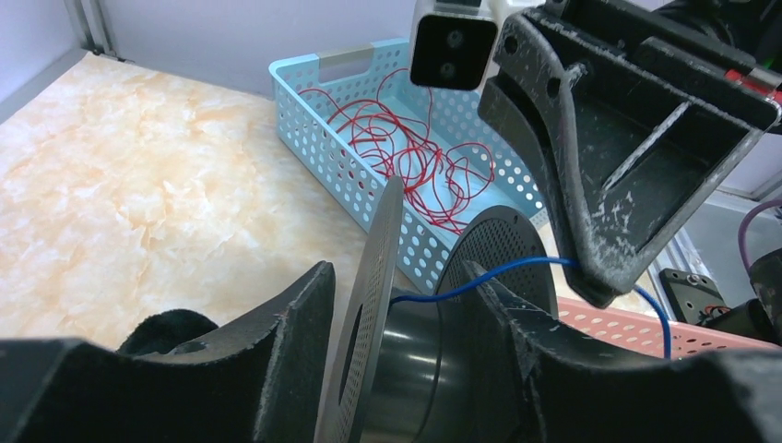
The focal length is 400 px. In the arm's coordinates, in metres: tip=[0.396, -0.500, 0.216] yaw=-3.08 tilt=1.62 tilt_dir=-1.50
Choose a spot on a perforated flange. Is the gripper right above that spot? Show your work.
Perforated flange: pixel (501, 239)
Spot straight below the gripper: (397, 273)
Offset right in the picture: about 0.060 m
Offset up in the picture: about 0.047 m
Picture right, in the arm's axes = (cos(yaw), sin(yaw)) = (cos(-3.08), sin(-3.08)) = (-0.998, -0.062)
Picture up, in the arm's axes = (-sin(yaw), cos(yaw)) = (0.062, -0.998)
Move = offset right * picture right + offset up * picture up = 0.060 * (-0.998, -0.062) + 0.047 * (0.062, -0.998) = (-0.057, -0.051) m
Target = tip + move = (0.396, -0.500) + (-0.057, -0.051) = (0.339, -0.551) m
Length of the move = sqrt((-0.057)^2 + (-0.051)^2) = 0.076 m
Lined up (within 0.02 m)? 0.076 >= 0.02, so no
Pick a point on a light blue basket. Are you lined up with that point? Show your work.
Light blue basket: pixel (354, 184)
Spot straight below the gripper: (397, 273)
Offset right in the picture: about -0.014 m
Offset up in the picture: about 0.194 m
Picture right, in the arm's axes = (cos(yaw), sin(yaw)) = (cos(-3.08), sin(-3.08)) = (-0.998, -0.062)
Picture up, in the arm's axes = (-sin(yaw), cos(yaw)) = (0.062, -0.998)
Move = offset right * picture right + offset up * picture up = -0.014 * (-0.998, -0.062) + 0.194 * (0.062, -0.998) = (0.026, -0.193) m
Target = tip + move = (0.396, -0.500) + (0.026, -0.193) = (0.422, -0.693) m
Length of the move = sqrt(0.026^2 + (-0.193)^2) = 0.195 m
Lined up (within 0.02 m)? 0.195 >= 0.02, so no
